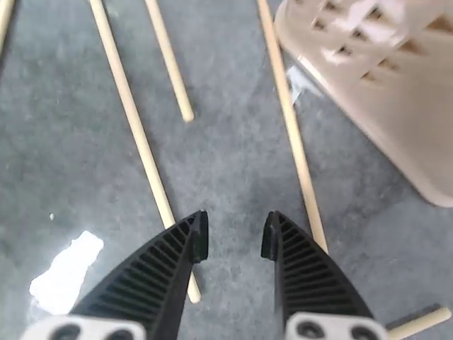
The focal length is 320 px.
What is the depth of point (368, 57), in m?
0.13
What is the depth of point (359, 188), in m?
0.18
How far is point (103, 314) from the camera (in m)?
0.08
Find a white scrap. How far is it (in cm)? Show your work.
Pixel: (67, 273)
Edges: (39, 307), (103, 242)
Apparent size = sqrt((103 - 39)^2 + (307 - 242)^2) = 91 px
Actual size ≈ 4.7 cm
Depth = focal length * actual size / apparent size = 320 * 4.7 / 91 = 16.5 cm
